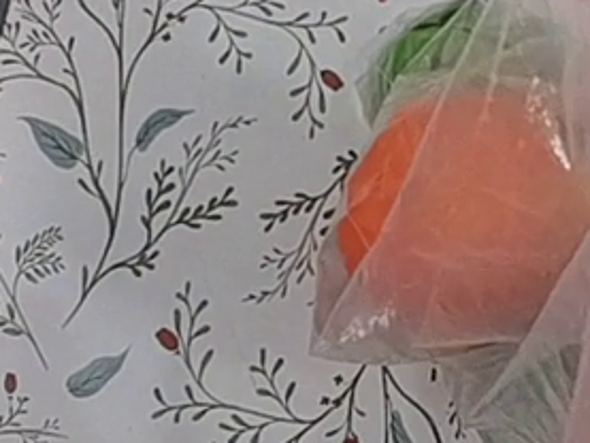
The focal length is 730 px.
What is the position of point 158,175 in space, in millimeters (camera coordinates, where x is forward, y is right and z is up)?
(303, -58, 19)

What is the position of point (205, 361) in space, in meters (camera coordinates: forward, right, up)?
(0.293, -0.037, -0.057)

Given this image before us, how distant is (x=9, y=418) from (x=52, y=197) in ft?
0.310

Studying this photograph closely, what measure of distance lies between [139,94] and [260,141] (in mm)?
57

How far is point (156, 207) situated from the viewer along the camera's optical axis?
0.301 metres

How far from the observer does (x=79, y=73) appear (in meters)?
0.307

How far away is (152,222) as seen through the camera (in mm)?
300

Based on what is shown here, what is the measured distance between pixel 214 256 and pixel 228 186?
30 mm

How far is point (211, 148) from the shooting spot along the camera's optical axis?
30.8 centimetres

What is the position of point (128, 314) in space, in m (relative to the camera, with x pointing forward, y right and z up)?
(0.293, -0.069, -0.038)

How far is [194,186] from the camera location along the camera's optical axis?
0.304m

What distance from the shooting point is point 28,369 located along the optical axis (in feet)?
0.934

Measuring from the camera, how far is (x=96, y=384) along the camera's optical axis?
28.7 centimetres

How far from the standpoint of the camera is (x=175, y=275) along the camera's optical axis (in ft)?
0.975

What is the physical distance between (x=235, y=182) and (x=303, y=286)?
0.052m

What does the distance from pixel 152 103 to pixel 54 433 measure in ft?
0.476

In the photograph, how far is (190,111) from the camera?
0.309m
